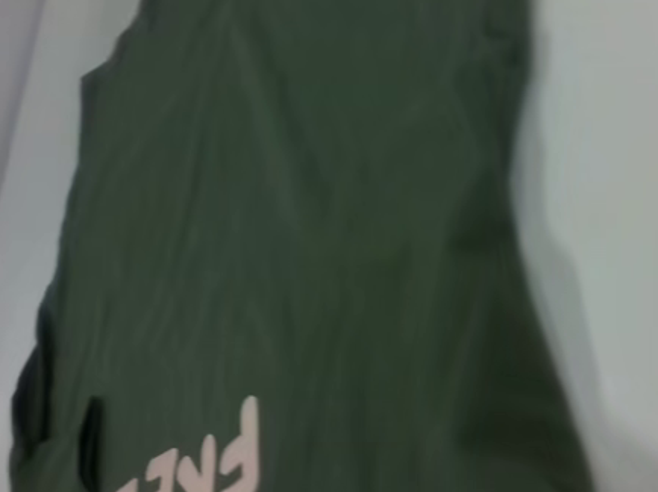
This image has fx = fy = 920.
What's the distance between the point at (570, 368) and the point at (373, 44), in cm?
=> 20.6 cm
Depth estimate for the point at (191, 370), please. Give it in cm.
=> 45.2 cm
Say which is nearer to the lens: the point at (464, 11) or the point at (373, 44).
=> the point at (464, 11)
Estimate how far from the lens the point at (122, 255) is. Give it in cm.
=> 61.9 cm
